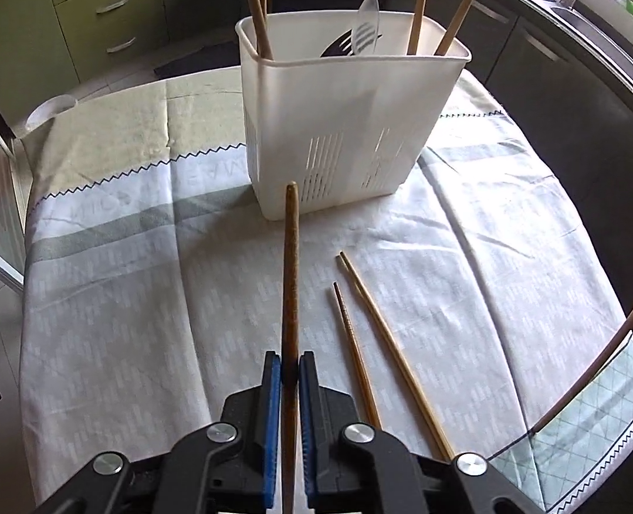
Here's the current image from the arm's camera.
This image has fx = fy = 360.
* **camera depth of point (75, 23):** 1007 millimeters.
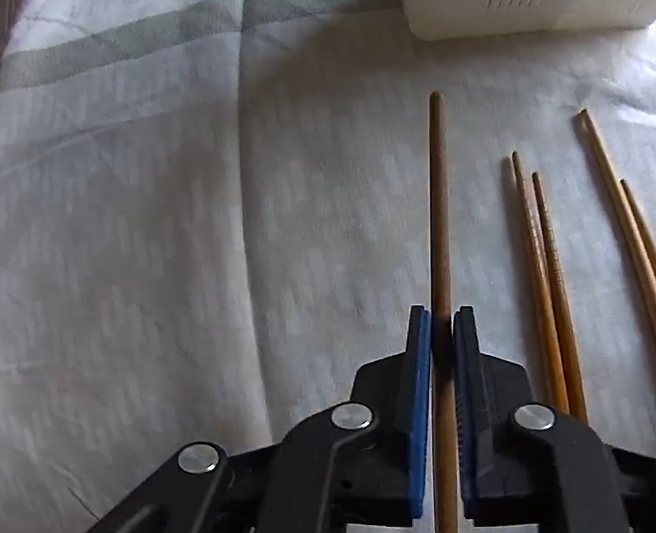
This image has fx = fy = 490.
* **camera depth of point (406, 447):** 80 millimeters.
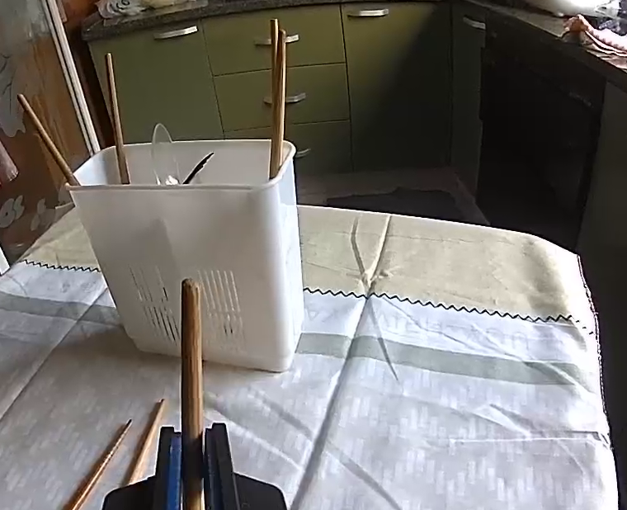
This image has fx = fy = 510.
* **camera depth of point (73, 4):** 1537 millimeters.
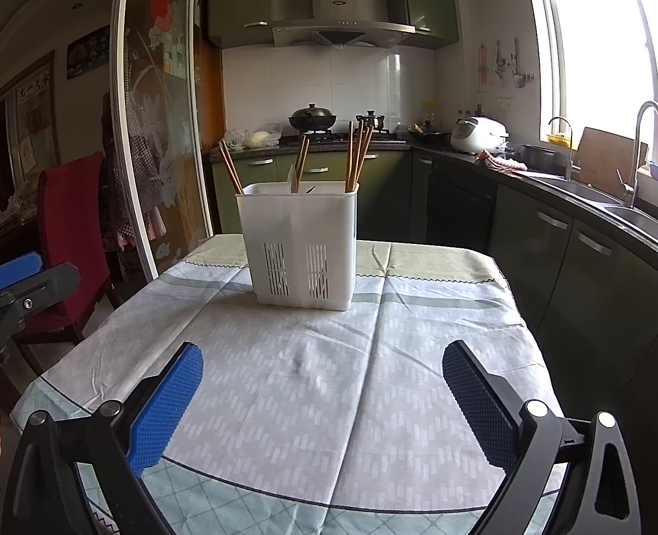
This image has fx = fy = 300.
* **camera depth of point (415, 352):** 315 millimeters.
